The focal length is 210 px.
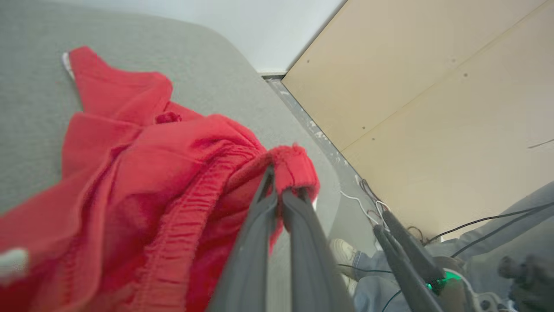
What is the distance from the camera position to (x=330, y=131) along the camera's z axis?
1047 millimetres
